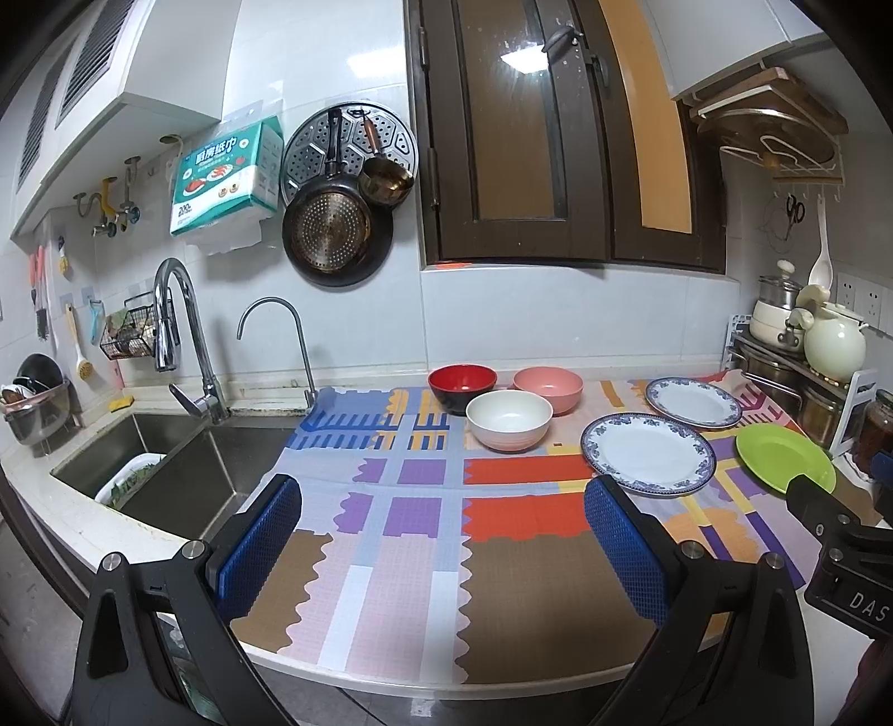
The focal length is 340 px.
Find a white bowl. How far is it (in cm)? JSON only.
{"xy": [503, 419], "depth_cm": 54.3}
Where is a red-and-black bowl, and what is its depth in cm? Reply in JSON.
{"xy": [463, 376], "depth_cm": 64.7}
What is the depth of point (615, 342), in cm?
65.5
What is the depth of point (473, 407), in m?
0.53
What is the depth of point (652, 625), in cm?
20.0
